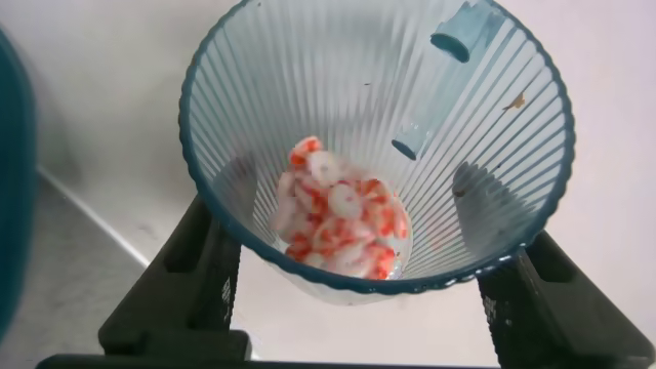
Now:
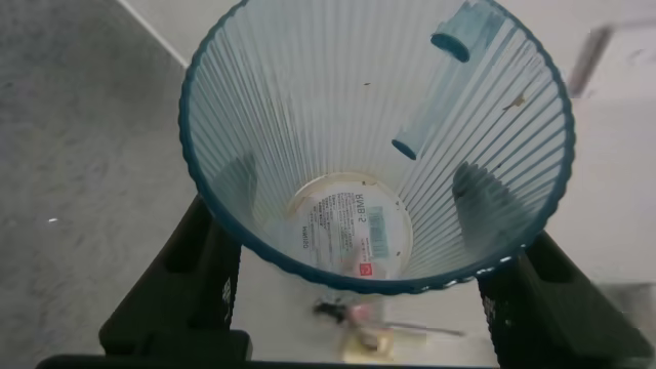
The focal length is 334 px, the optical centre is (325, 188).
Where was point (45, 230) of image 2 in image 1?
out of view
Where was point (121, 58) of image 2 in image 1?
hidden
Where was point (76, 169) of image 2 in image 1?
out of view
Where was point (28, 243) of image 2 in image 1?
out of view
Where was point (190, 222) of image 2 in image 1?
on the gripper
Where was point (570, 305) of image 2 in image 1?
on the gripper
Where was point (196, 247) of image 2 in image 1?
on the gripper
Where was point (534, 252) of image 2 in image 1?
on the gripper
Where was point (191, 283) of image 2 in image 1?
on the gripper
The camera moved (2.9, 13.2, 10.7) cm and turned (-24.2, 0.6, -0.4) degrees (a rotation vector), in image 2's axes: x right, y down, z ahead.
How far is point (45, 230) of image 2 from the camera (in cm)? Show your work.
Match in image 1: out of view, so can't triangulate
Depth by eye ≈ 23.8 cm
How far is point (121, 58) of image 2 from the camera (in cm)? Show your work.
Match in image 1: hidden, so can't triangulate
Depth by eye ≈ 29.3 cm
